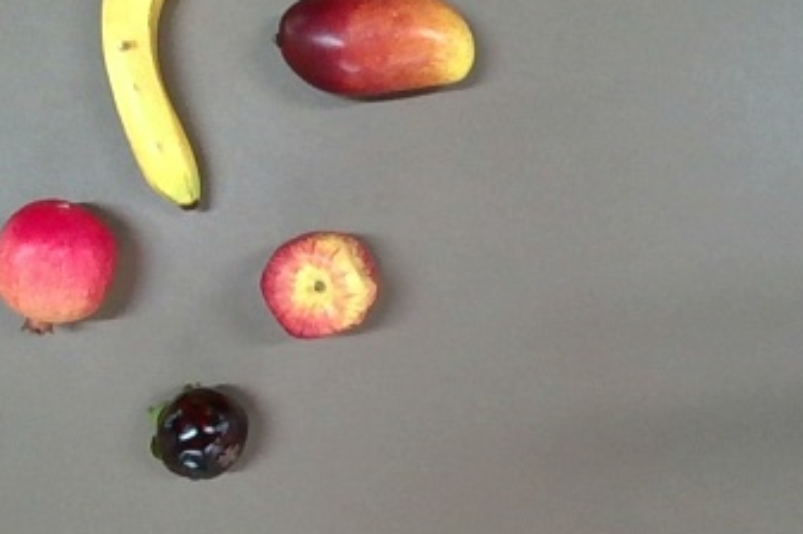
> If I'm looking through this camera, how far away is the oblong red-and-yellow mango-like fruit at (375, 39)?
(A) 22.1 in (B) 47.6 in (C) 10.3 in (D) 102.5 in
(A)
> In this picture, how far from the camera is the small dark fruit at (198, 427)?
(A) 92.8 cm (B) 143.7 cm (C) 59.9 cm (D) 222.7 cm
(C)
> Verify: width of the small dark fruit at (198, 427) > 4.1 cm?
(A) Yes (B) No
(A)
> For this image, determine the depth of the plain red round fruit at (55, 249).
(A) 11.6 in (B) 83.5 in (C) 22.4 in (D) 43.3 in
(C)
